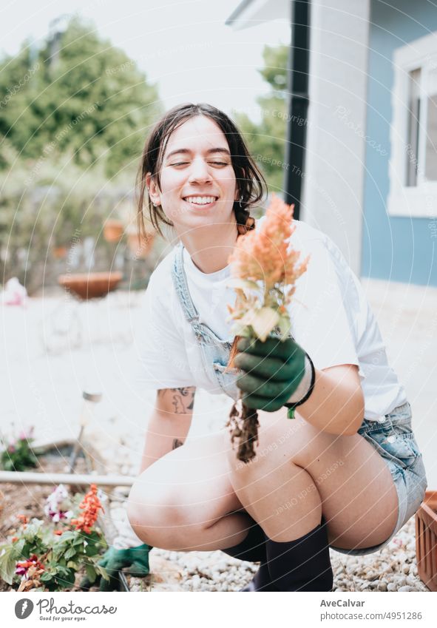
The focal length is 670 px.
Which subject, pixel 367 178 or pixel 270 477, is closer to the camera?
pixel 270 477

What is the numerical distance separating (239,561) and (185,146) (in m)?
0.86

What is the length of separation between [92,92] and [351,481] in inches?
172

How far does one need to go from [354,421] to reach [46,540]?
648 mm

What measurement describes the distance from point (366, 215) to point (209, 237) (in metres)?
2.67

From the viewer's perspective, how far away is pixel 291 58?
190 centimetres

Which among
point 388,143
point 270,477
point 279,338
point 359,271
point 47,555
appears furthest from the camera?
point 388,143

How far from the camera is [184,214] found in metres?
1.10

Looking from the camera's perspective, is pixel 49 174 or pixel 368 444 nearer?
pixel 368 444

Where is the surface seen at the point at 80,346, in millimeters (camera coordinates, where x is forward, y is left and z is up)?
(3771, 778, -183)

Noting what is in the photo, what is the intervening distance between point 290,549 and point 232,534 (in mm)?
136

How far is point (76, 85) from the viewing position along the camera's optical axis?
488cm

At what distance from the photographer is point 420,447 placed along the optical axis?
6.21 feet

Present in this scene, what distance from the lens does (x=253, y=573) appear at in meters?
1.37

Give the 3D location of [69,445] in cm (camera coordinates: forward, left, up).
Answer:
(204, 45, -40)

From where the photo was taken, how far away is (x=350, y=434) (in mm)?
946

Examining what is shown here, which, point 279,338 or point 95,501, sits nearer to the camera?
point 279,338

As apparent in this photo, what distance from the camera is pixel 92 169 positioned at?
481cm

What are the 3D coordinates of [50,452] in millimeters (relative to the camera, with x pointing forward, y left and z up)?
(1986, 498, -410)

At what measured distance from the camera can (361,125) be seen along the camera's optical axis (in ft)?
7.14

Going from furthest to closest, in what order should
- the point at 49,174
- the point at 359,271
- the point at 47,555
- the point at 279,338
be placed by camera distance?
the point at 49,174, the point at 359,271, the point at 47,555, the point at 279,338

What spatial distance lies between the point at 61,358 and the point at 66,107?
2.52 meters

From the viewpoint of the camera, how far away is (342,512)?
1.06 metres
